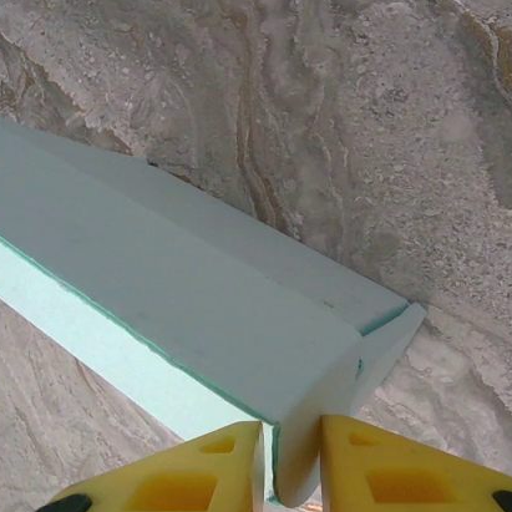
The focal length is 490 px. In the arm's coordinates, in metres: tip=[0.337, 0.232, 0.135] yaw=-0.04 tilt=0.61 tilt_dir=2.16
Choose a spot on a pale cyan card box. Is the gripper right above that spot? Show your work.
Pale cyan card box: at (135, 257)
Spot straight below the gripper: (291, 441)
Gap right in the picture ≈ -0.036 m
Gap up in the picture ≈ 0.037 m
Picture right, in the arm's axes = (cos(yaw), sin(yaw)) = (cos(-0.04), sin(-0.04)) = (0.999, -0.040)
Picture up, in the arm's axes = (-sin(yaw), cos(yaw)) = (0.040, 0.999)
Move = gap right × picture right + gap up × picture up = -0.036 × (0.999, -0.040) + 0.037 × (0.040, 0.999) = (-0.034, 0.038) m
Target = tip + move = (0.337, 0.232) + (-0.034, 0.038) = (0.303, 0.270) m
Length of the move = √((-0.034)² + 0.038²) = 0.051 m
Lined up (within 0.02 m)? 0.051 ≥ 0.02, so no
